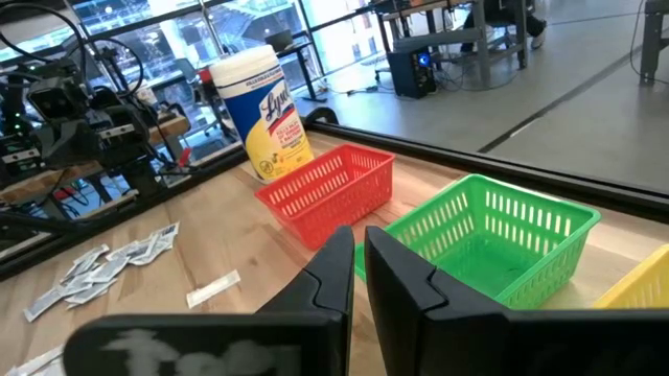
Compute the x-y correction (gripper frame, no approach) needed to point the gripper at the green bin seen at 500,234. right by 13.9 centimetres and down by 9.0 centimetres
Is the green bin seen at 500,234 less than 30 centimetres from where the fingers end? yes
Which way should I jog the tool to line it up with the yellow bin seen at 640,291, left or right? right
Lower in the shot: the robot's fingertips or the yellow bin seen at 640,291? the yellow bin seen at 640,291
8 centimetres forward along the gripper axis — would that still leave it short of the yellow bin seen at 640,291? no
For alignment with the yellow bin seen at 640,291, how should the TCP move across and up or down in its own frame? right by 15.9 centimetres and down by 6.3 centimetres
